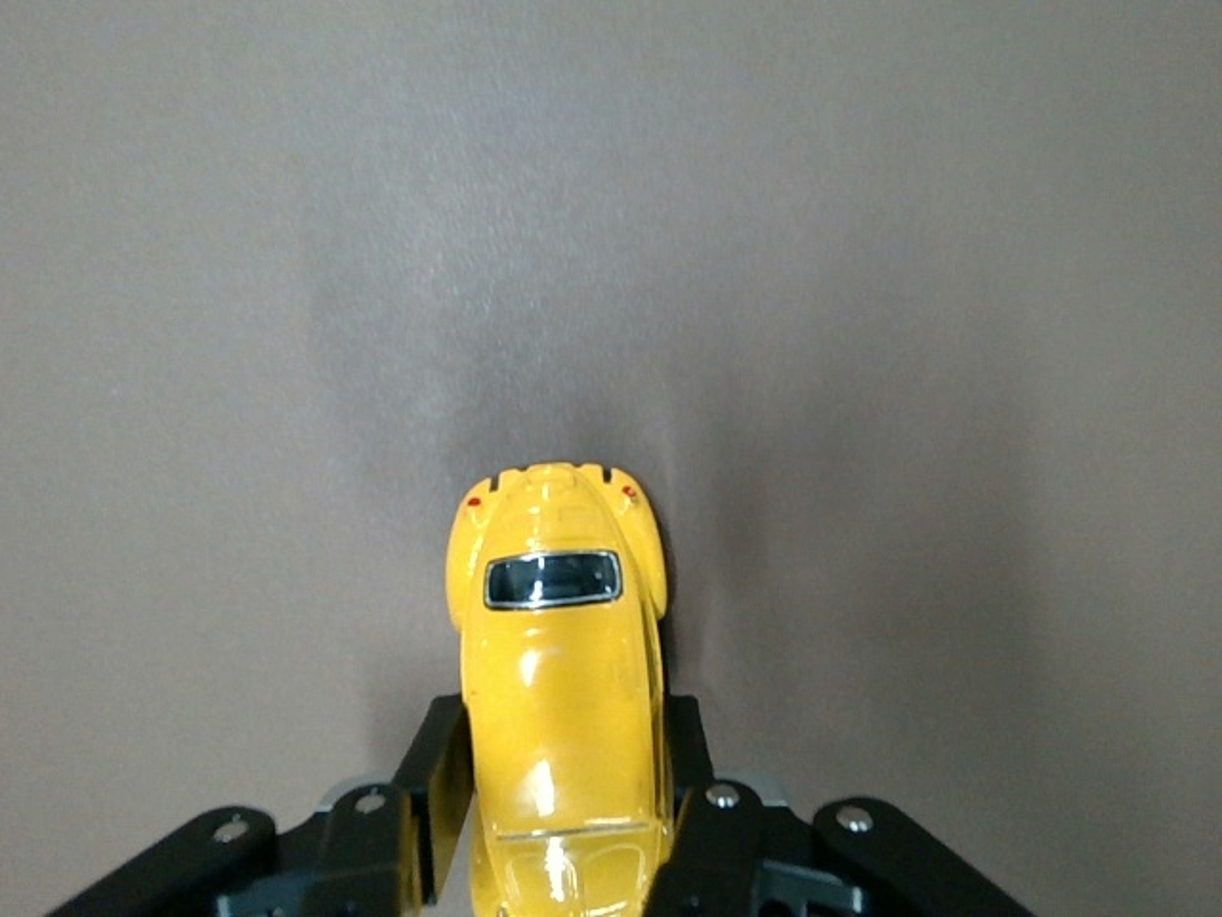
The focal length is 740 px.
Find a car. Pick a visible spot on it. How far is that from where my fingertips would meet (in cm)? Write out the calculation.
Where the fingertips would meet: pixel (566, 730), depth ≈ 16.4 cm
Car: pixel (554, 554), depth ≈ 14.1 cm
Ahead = object depth - fingertip depth = 14.1 - 16.4 = -2.3 cm
Right of the fingertips ≈ -0.1 cm
Down from the fingertips ≈ -4.2 cm
Straight-line distance = sqrt(ahead^2 + right^2 + down^2) = sqrt((-2.3)^2 + (-0.1)^2 + (-4.2)^2) = 4.8 cm
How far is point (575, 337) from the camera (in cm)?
17.0
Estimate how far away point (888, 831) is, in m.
0.105
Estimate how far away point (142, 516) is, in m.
0.175
